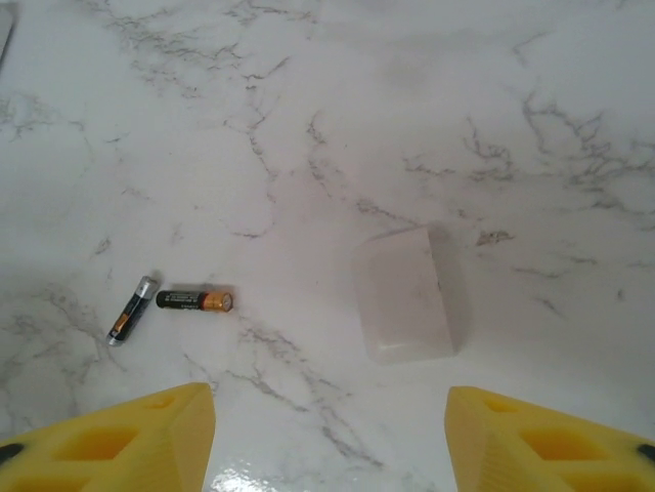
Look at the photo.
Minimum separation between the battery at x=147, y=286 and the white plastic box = 11.4 cm
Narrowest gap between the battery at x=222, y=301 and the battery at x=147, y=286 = 1.0 cm
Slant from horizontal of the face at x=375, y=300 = 0 deg
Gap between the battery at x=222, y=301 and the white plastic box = 6.5 cm
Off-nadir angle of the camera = 24 deg
